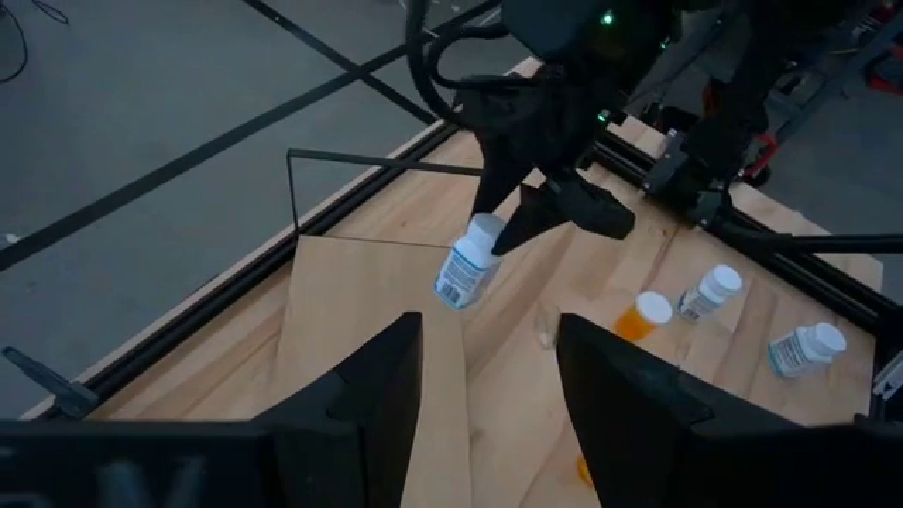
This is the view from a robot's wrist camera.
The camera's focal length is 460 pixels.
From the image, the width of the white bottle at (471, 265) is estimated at 5 centimetres.
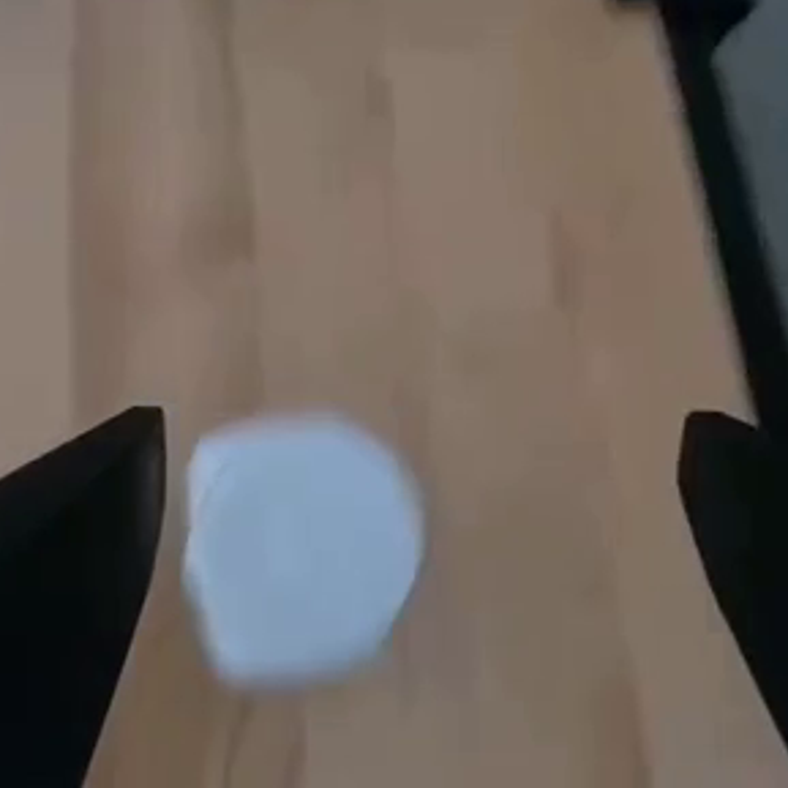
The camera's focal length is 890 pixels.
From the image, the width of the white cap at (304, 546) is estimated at 4 centimetres.
